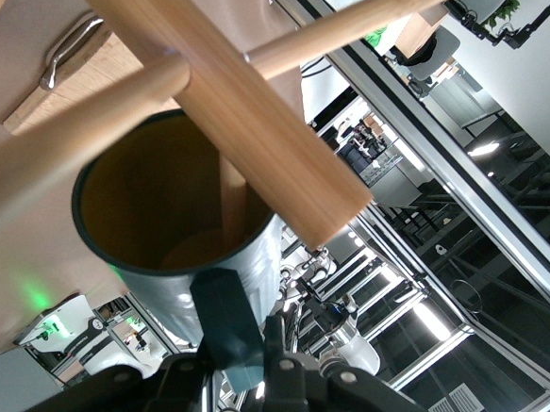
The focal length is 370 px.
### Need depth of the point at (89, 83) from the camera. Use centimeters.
40.4

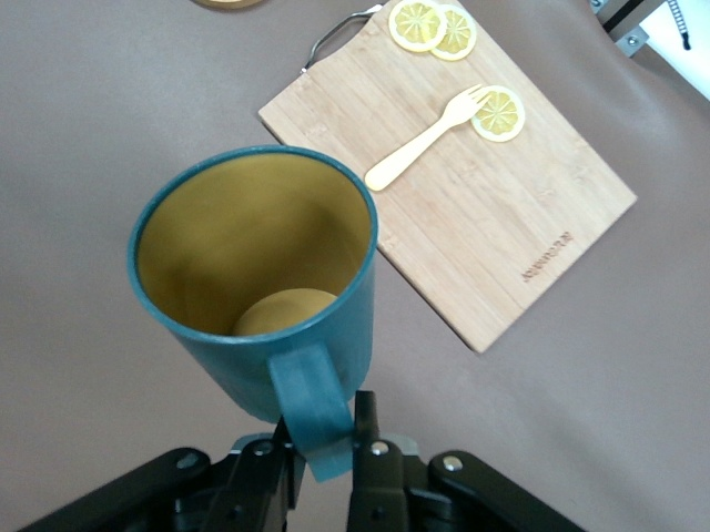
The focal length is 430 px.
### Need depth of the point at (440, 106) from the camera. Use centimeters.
44.2

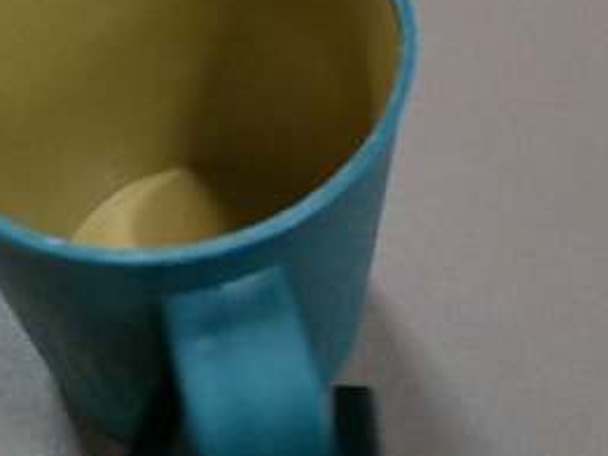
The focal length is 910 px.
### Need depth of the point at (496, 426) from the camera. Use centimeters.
20.8

